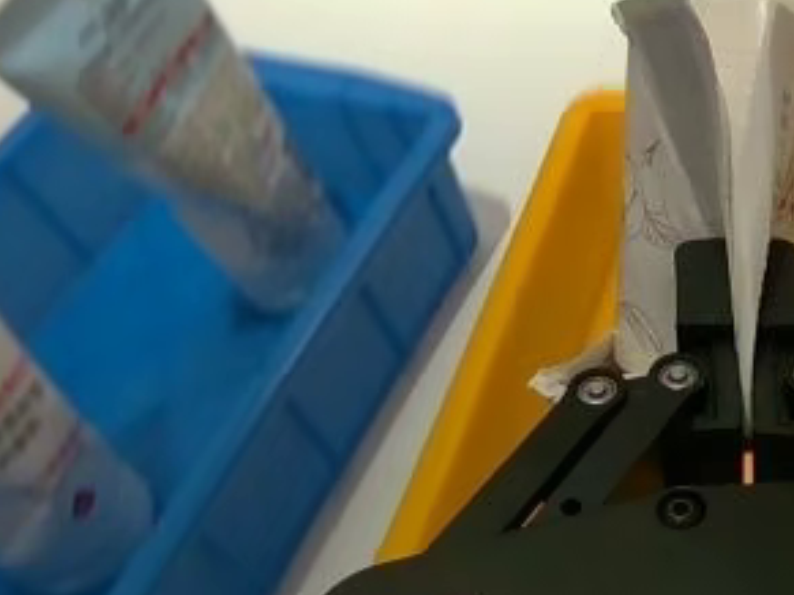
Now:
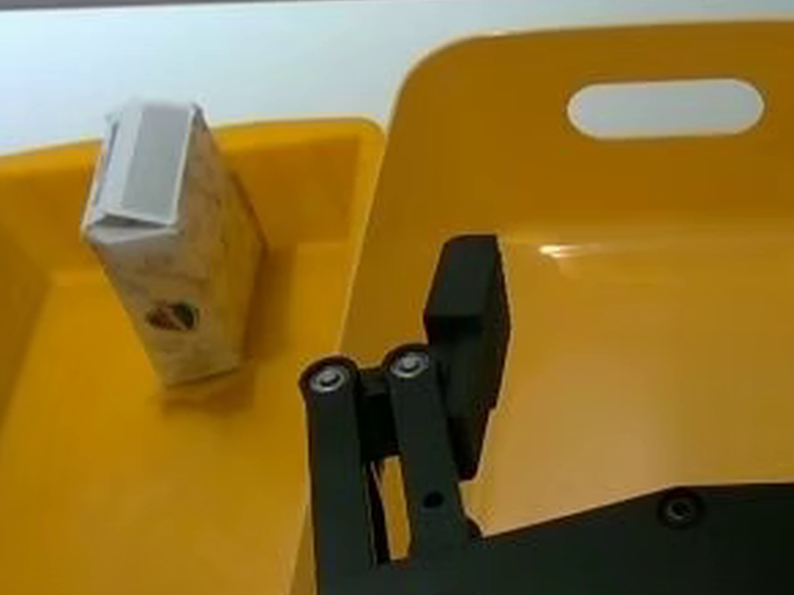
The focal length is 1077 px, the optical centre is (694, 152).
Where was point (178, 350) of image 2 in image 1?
hidden
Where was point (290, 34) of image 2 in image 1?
out of view
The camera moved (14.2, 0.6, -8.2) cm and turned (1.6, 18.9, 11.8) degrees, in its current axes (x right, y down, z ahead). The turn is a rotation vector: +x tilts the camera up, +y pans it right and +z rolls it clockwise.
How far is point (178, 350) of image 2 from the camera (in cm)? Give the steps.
In image 1: hidden, so can't triangulate
Depth by eye ~ 44.6 cm
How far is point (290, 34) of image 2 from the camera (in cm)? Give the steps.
In image 1: out of view, so can't triangulate
Depth by eye ~ 61.9 cm
